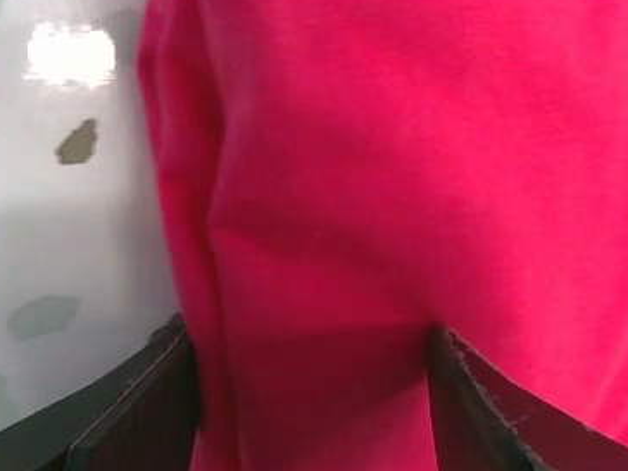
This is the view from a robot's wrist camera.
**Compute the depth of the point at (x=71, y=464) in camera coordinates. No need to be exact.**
8 centimetres

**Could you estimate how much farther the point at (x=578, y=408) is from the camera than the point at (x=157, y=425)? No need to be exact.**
5 centimetres

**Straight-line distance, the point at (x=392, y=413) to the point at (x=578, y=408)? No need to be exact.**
5 centimetres

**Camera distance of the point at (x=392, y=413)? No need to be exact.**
14 centimetres

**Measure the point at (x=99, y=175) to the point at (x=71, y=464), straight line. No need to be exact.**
7 centimetres

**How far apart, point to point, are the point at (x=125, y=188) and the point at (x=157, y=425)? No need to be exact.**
5 centimetres

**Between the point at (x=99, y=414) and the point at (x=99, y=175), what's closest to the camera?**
the point at (x=99, y=414)

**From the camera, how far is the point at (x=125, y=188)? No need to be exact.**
14 centimetres

